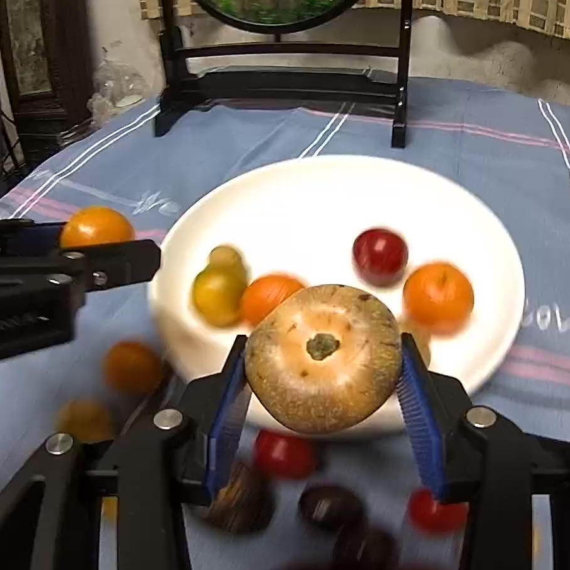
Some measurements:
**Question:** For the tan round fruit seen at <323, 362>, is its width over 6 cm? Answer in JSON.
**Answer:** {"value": false}

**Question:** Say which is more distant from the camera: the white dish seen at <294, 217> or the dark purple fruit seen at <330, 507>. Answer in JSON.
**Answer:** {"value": "white dish"}

